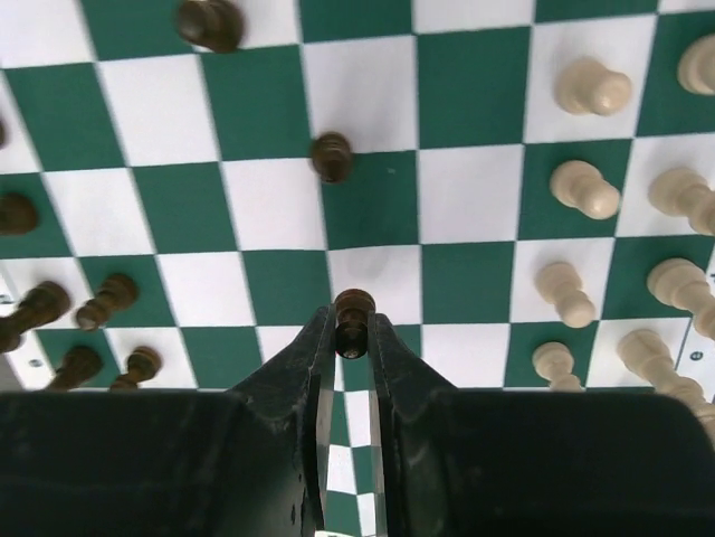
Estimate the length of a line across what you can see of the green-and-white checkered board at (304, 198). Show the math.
True size: about 23.8 cm
Endpoints: (31, 198), (646, 198)
Apparent size = 646 - 31 = 615 px
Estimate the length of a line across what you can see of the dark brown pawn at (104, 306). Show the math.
True size: about 2.8 cm
Endpoints: (82, 329), (131, 280)
Apparent size = sqrt((131 - 82)^2 + (329 - 280)^2) = 69 px
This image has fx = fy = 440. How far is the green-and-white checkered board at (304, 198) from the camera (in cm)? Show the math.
Distance from the camera = focal length * true size / apparent size = 440 * 23.8 / 615 = 17.0 cm
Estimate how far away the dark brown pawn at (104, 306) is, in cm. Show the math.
Distance from the camera = focal length * true size / apparent size = 440 * 2.8 / 69 = 17.9 cm
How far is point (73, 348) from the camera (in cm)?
21.0
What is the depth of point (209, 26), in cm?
12.1
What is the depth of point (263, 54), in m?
0.146
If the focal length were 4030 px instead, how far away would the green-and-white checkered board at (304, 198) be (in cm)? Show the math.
Distance from the camera = focal length * true size / apparent size = 4030 * 23.8 / 615 = 156.0 cm
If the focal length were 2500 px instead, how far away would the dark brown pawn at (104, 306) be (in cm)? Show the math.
Distance from the camera = focal length * true size / apparent size = 2500 * 2.8 / 69 = 101.4 cm
